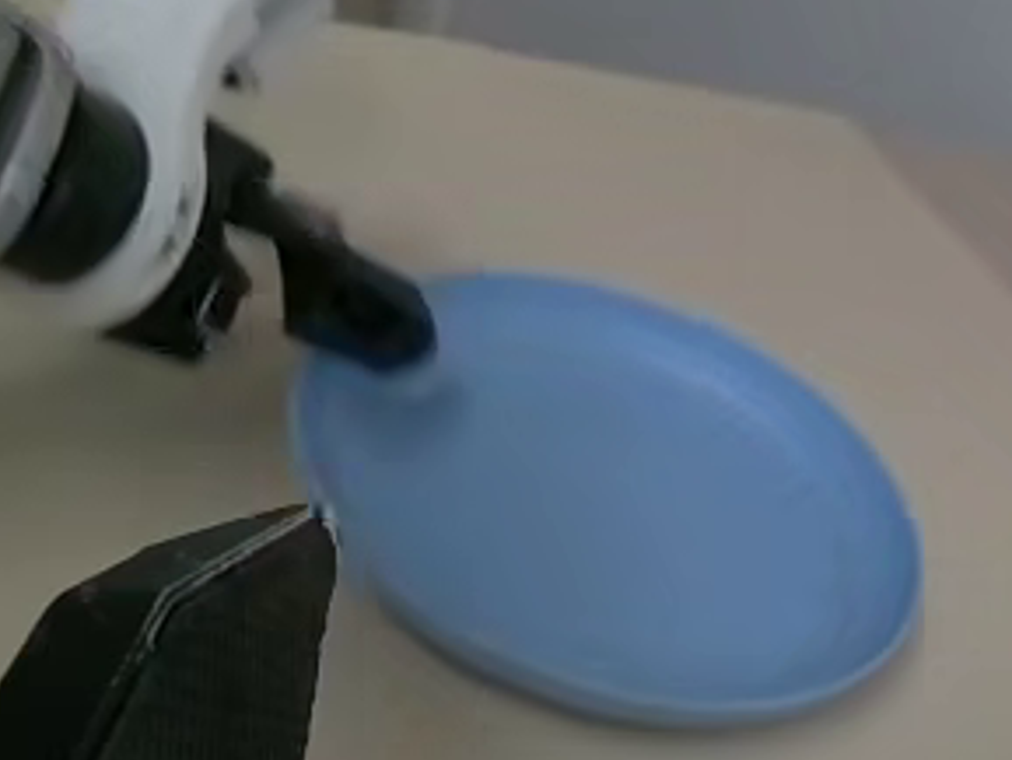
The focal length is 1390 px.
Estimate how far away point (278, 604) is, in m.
0.09
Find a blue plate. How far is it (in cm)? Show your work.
Pixel: (688, 499)
Edge pixels: (295, 391), (917, 617)
Span in the image = √((917 − 295)² + (617 − 391)²) = 662 px
Actual span ≈ 19.4 cm
Depth = focal length × actual span ÷ span in the image = 1390 × 19.4 ÷ 662 = 40.7 cm
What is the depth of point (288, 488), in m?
0.38
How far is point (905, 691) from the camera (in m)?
0.41
